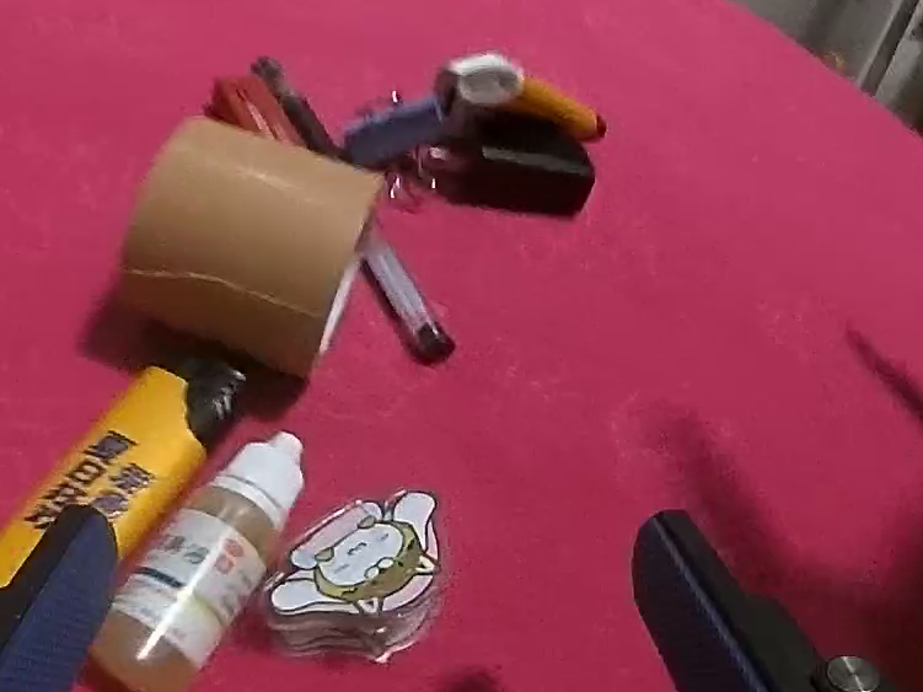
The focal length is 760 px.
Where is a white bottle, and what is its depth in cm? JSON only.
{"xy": [168, 620], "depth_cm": 12.3}
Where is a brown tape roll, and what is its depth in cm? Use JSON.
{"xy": [243, 242], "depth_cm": 16.3}
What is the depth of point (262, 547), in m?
0.142
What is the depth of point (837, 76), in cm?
45.5
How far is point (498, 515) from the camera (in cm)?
17.6
